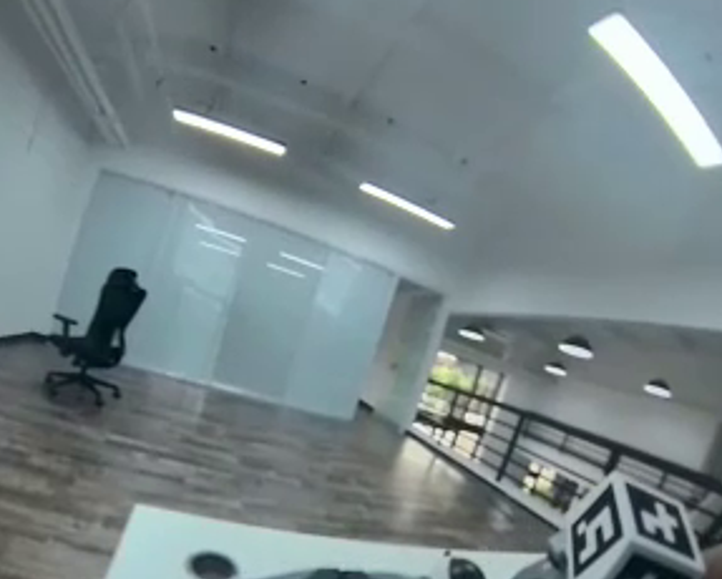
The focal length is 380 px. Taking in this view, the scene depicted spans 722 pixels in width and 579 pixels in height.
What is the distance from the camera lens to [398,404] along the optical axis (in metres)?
5.420

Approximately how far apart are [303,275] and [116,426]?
305.5cm

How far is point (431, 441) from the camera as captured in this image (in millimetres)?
4918

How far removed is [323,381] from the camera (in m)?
4.879

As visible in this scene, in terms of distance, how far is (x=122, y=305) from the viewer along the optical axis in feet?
8.471

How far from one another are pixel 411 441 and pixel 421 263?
8.200 feet

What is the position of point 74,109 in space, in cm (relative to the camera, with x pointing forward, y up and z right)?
(339.5, 207.1, -291.3)

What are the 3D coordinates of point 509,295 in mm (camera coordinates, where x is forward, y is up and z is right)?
(4755, -34, 1869)

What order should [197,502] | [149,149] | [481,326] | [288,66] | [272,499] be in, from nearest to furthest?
1. [197,502]
2. [272,499]
3. [288,66]
4. [149,149]
5. [481,326]

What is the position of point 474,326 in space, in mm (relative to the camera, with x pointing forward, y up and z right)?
(5459, -490, 1641)

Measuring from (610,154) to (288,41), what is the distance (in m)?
3.075

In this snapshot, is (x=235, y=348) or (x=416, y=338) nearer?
(x=235, y=348)

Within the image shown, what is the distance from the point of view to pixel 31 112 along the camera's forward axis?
2.690m

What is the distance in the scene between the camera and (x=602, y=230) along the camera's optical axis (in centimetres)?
390.4

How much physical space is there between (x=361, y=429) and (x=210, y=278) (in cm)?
271.0

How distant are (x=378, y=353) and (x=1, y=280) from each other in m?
4.944

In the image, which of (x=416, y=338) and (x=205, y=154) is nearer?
(x=205, y=154)

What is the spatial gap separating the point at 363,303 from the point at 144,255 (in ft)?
9.267

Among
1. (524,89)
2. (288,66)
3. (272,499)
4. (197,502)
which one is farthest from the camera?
(288,66)

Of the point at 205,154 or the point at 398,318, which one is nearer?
the point at 205,154

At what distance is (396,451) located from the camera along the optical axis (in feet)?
13.372

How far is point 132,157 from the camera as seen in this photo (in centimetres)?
421.6

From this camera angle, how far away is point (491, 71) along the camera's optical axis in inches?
122.91
